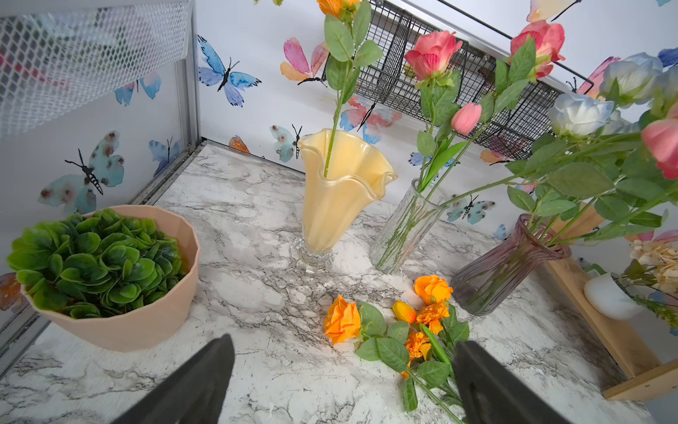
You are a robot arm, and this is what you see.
Side to side, the width of the orange rose at pixel (342, 321) is about 5.5cm.
The orange rose at pixel (342, 321) lies at roughly 36.5cm from the camera.
Checking the tan pot at pixel (135, 330) against the yellow ruffled vase at pixel (370, 170), the farther from the camera turns out to be the yellow ruffled vase.
